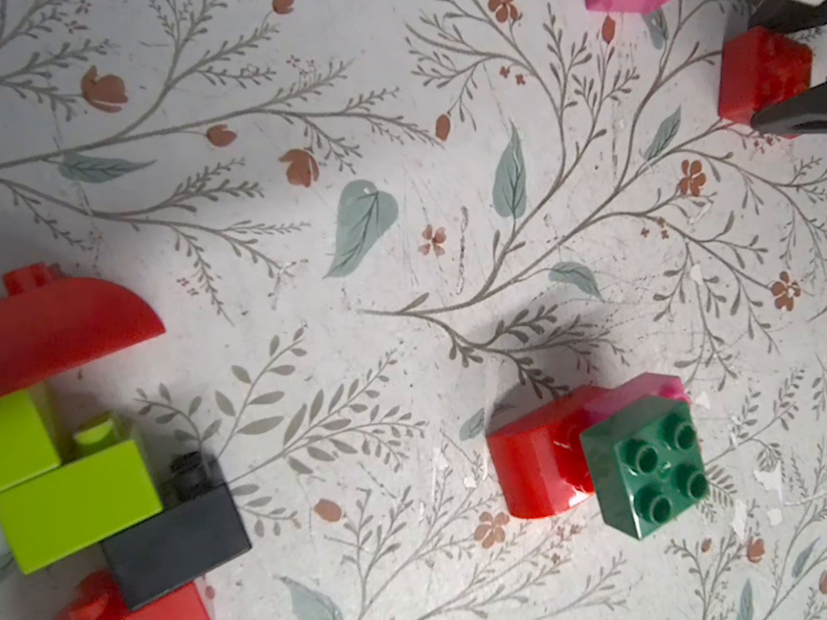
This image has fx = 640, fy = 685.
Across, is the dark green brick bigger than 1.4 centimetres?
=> Yes.
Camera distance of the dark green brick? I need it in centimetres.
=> 19.8 centimetres.
